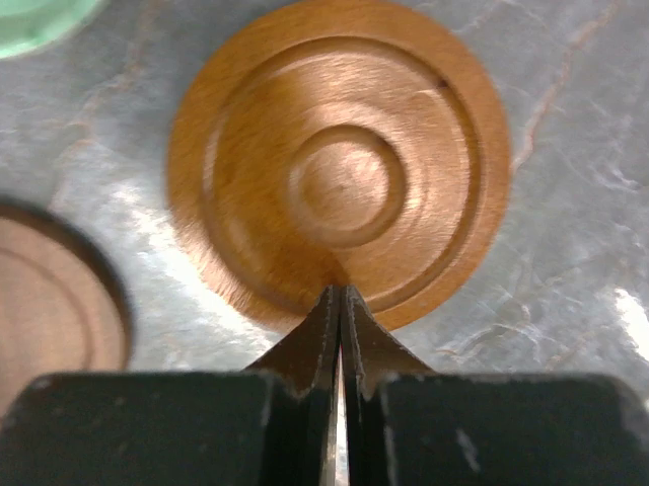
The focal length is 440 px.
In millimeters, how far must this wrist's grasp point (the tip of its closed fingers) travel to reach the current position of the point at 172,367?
70

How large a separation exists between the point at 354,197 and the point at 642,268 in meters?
0.130

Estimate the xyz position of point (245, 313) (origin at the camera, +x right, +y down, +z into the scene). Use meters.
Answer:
(-0.027, 0.024, 0.152)

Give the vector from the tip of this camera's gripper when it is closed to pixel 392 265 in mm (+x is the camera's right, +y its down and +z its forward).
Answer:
(18, -10, 1)

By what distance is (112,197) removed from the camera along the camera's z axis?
142mm

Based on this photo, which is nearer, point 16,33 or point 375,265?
point 16,33

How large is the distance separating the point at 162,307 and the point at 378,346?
0.311 feet

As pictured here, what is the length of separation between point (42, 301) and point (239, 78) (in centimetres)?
9.5

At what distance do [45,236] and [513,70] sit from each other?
0.158 meters

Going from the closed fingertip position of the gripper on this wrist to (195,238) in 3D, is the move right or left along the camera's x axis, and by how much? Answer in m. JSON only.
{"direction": "left", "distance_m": 0.047}

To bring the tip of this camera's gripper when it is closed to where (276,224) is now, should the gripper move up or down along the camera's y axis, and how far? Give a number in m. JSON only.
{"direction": "up", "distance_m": 0.024}

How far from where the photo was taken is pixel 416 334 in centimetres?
17.3

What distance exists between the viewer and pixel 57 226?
0.468 ft

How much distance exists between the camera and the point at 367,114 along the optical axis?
5.25 inches

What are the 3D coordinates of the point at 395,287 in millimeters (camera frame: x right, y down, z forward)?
(25, 16, 153)

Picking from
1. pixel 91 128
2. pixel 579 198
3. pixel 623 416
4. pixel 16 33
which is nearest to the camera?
pixel 623 416

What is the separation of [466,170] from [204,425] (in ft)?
0.423

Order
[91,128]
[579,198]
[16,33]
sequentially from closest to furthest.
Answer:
1. [16,33]
2. [91,128]
3. [579,198]

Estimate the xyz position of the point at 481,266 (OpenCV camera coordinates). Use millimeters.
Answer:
(60, 9, 166)

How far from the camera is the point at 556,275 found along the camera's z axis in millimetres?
171

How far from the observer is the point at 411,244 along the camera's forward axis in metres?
0.148

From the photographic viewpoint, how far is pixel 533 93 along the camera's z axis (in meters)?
0.145

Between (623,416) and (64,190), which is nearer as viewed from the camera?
(623,416)

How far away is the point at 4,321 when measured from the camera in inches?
5.72

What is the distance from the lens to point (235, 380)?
0.111ft

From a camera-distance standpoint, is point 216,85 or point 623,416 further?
point 216,85

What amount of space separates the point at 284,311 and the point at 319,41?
87mm
